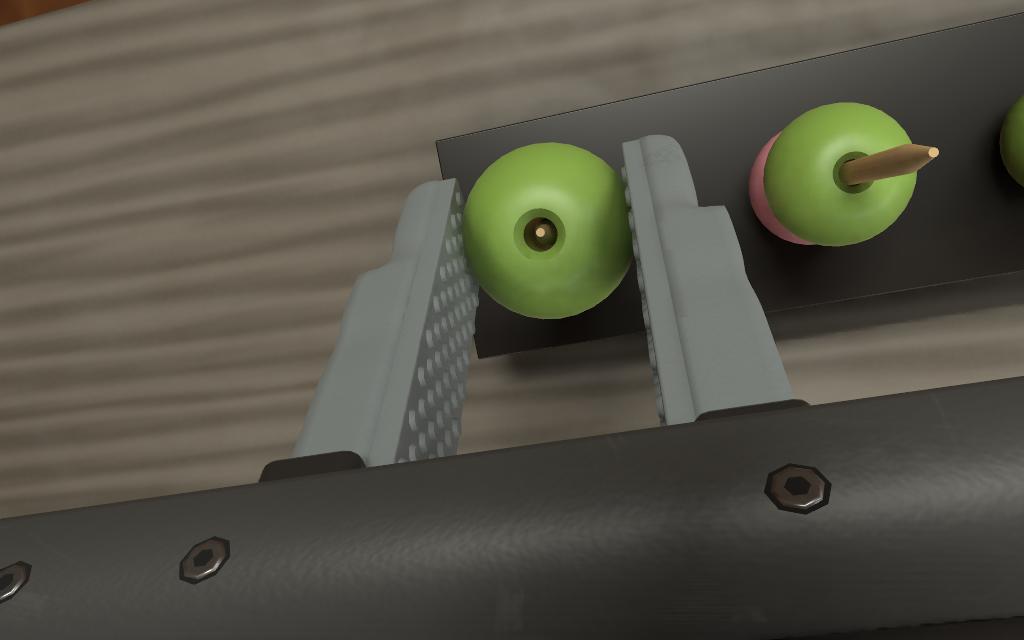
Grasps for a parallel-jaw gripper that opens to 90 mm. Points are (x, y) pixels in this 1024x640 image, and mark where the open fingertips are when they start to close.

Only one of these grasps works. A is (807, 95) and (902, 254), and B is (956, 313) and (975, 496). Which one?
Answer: A

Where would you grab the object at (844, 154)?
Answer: [[797, 279], [952, 41]]

